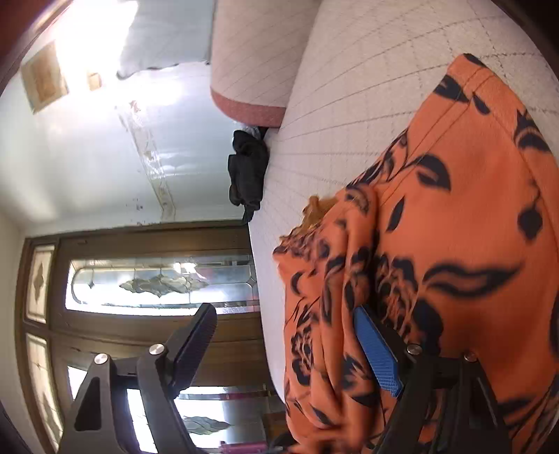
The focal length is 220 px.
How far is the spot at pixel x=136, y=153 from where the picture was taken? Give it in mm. Approximately 828 mm.
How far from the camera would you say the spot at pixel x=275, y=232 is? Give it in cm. Approximately 48.4 cm.
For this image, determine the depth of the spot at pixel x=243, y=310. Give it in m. The depth is 1.184 m.
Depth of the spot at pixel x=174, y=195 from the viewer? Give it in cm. About 118.6 cm from the camera.
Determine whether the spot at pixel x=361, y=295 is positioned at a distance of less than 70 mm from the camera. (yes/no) No
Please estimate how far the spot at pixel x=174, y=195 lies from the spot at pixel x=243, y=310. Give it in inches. roughly 32.4 in
